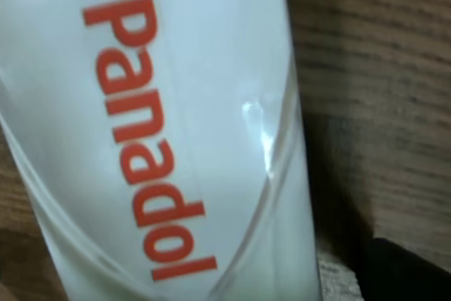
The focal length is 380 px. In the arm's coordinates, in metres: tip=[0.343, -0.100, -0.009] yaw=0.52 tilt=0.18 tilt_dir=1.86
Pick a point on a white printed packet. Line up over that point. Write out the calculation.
White printed packet: at (132, 45)
Where the gripper would land: (186, 246)
Offset right in the picture ≈ -0.009 m
Offset up in the picture ≈ 0.053 m
Picture right, in the arm's axes = (cos(yaw), sin(yaw)) = (cos(0.52), sin(0.52)) = (0.868, 0.497)
Picture up, in the arm's axes = (-sin(yaw), cos(yaw)) = (-0.497, 0.868)
Move = offset right * picture right + offset up * picture up = -0.009 * (0.868, 0.497) + 0.053 * (-0.497, 0.868) = (-0.034, 0.042) m
Goal = tip + move = (0.343, -0.100) + (-0.034, 0.042) = (0.309, -0.058) m
Distance to move = sqrt((-0.034)^2 + 0.042^2) = 0.054 m
Lined up to begin with (within 0.02 m)? 0.054 >= 0.02, so no
